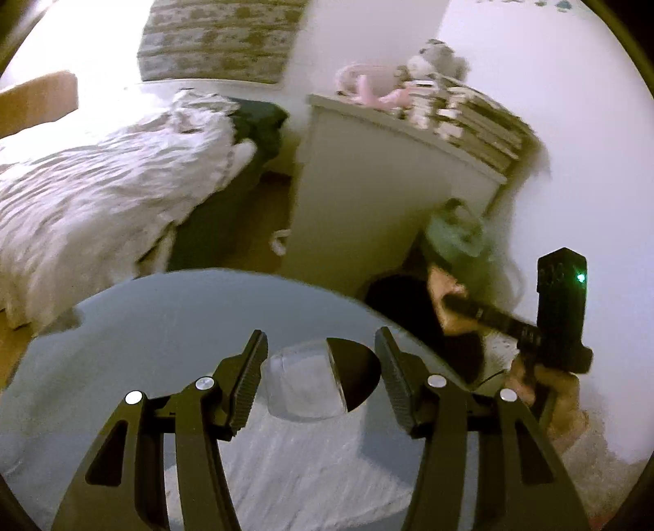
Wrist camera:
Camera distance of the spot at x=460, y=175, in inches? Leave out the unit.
22.2
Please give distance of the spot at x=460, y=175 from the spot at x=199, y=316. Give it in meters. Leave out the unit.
0.671
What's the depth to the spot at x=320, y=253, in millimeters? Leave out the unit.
750
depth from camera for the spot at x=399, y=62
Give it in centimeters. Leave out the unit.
111.3
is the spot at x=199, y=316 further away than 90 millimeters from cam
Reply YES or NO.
YES
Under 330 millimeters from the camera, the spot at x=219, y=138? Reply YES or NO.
NO
